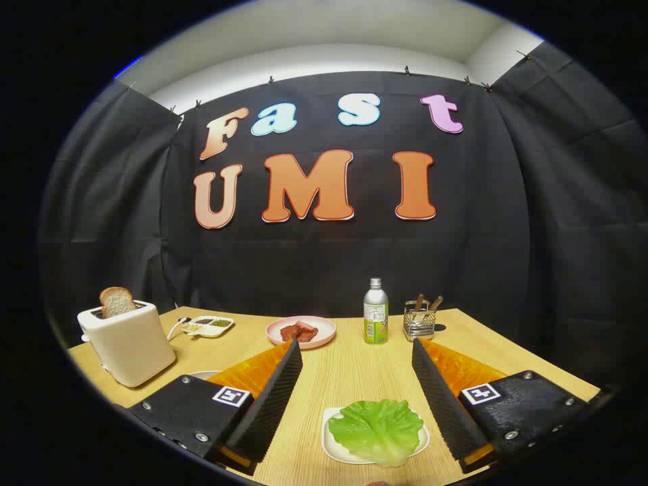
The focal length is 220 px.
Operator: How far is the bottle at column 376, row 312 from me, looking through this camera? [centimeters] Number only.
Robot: 50.7
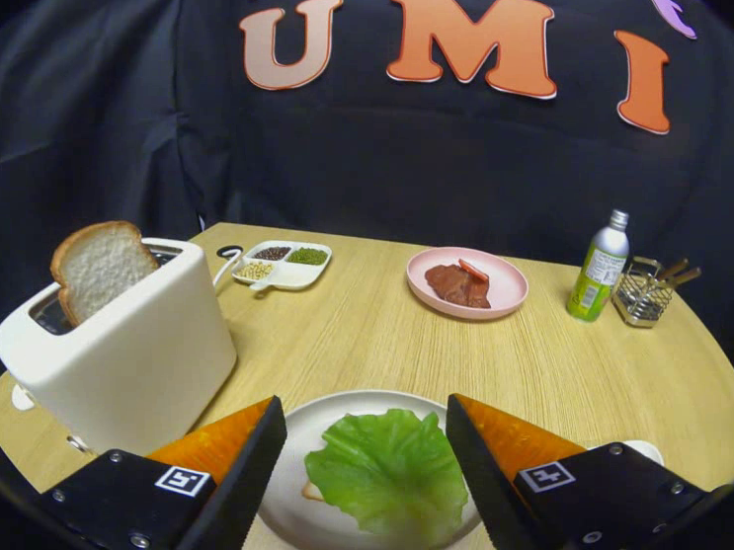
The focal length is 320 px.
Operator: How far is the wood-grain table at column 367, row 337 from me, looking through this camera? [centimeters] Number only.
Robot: 42.1
